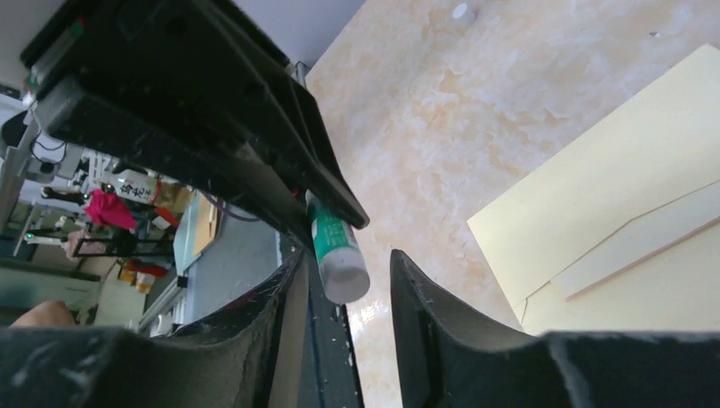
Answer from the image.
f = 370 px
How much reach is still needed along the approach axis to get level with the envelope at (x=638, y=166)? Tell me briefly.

Approximately 115 mm.

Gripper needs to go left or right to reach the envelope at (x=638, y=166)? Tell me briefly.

Right!

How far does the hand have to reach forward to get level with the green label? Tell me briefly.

About 12 mm, forward only.

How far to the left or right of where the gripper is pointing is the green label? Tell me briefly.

Maybe 7 mm left.

